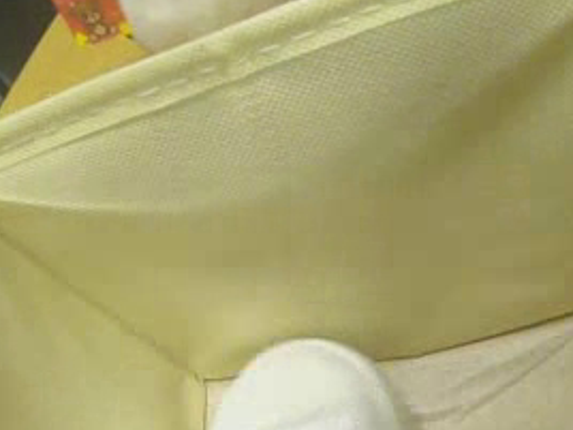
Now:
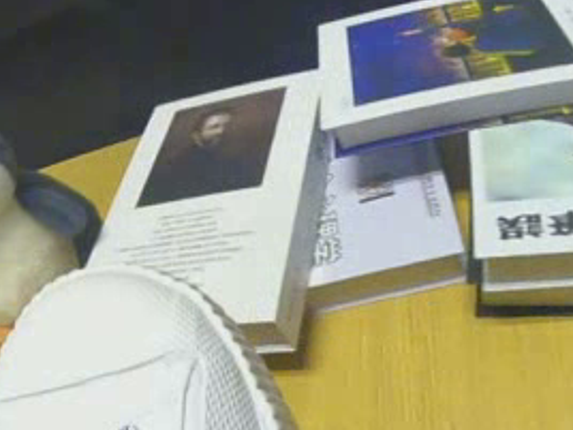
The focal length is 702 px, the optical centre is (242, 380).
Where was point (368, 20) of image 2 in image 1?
out of view
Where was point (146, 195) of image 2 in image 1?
out of view
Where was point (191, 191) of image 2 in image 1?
out of view
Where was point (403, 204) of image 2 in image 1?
out of view
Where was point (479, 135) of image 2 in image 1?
out of view
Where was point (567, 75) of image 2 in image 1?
out of view
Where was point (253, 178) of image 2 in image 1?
out of view
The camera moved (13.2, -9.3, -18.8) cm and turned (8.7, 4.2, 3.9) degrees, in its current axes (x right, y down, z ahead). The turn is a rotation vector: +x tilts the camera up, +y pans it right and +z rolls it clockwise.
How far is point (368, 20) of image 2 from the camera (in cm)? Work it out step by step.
Match in image 1: out of view, so can't triangulate
Depth by eye ≈ 50.7 cm
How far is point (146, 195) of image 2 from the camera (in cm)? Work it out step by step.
Match in image 1: out of view, so can't triangulate
Depth by eye ≈ 54.1 cm
